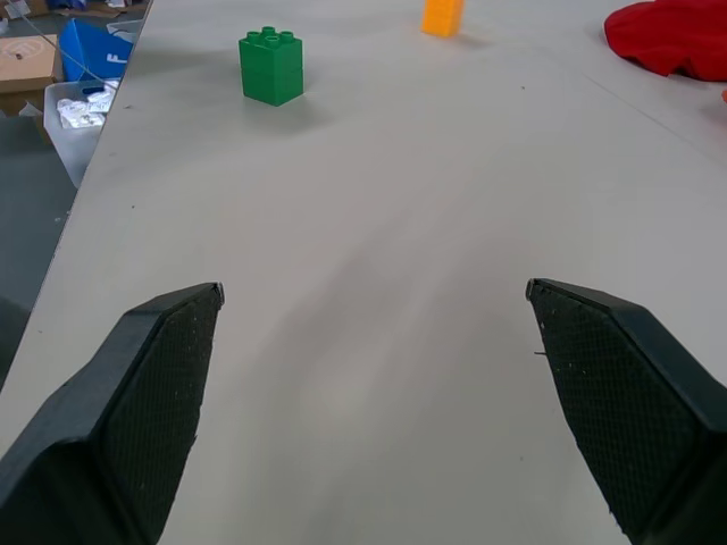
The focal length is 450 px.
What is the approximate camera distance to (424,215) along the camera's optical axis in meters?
0.23

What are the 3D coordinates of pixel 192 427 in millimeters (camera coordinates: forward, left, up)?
(81, 30, -29)

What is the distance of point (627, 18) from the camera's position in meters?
0.48

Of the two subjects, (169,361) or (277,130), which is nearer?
(169,361)

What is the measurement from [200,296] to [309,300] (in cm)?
9.2

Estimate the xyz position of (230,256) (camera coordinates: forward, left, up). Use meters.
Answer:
(0.199, 0.056, 0.006)

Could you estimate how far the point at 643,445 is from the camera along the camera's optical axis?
0.212 feet

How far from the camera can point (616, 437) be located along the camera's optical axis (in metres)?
0.07

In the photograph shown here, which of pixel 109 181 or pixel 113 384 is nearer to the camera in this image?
pixel 113 384

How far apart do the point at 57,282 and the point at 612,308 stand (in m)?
0.20

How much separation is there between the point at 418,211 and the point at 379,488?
14.1 centimetres

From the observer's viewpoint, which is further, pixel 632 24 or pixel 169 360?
pixel 632 24

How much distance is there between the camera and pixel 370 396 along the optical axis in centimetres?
15.1

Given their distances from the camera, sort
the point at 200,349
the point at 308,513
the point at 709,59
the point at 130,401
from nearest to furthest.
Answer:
the point at 130,401 → the point at 200,349 → the point at 308,513 → the point at 709,59

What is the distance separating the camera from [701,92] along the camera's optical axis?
1.301ft

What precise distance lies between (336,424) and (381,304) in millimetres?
55

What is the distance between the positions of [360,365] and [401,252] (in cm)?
6.5

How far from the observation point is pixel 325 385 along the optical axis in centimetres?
15.3

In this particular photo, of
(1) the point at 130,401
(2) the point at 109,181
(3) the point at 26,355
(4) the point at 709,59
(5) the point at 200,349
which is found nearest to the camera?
(1) the point at 130,401

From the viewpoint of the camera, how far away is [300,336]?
0.552ft

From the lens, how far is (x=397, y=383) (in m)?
0.16

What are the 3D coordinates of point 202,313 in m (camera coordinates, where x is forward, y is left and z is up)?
(0.091, 0.031, -0.009)

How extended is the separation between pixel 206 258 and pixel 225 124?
13.2 centimetres
